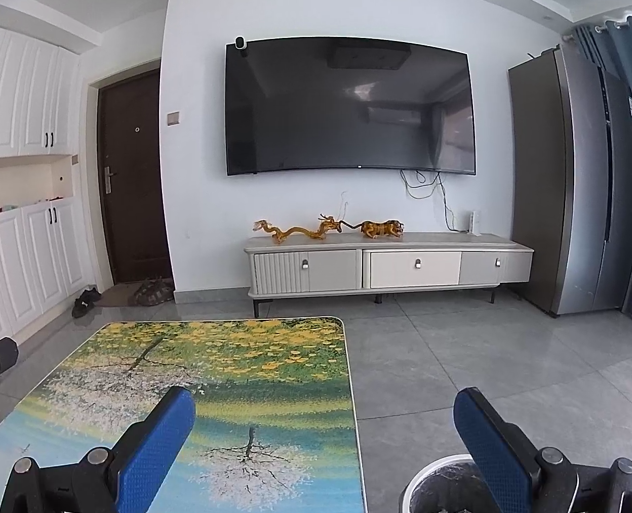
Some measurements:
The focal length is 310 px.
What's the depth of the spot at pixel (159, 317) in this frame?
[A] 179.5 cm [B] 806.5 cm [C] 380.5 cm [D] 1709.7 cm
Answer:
A
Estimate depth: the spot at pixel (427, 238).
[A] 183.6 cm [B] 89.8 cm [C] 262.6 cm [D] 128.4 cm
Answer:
A
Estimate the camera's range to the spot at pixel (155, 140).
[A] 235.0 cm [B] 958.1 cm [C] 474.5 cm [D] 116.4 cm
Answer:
A
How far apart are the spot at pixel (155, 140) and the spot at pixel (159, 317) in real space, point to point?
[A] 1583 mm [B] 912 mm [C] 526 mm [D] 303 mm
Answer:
A
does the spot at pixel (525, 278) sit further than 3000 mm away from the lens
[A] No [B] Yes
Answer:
A
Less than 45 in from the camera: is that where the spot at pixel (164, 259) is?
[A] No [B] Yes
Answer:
A
